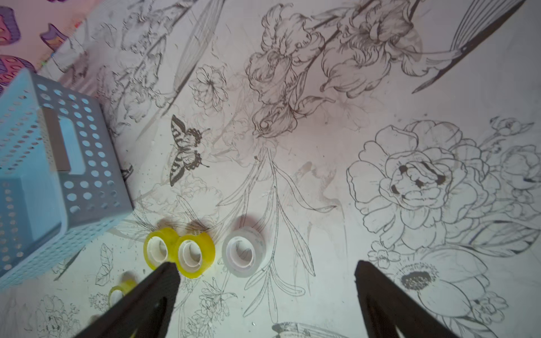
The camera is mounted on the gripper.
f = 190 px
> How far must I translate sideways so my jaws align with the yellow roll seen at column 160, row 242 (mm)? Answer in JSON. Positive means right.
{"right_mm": -149}
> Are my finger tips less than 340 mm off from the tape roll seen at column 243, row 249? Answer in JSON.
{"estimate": true}
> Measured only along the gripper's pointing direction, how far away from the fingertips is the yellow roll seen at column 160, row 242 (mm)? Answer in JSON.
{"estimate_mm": 129}
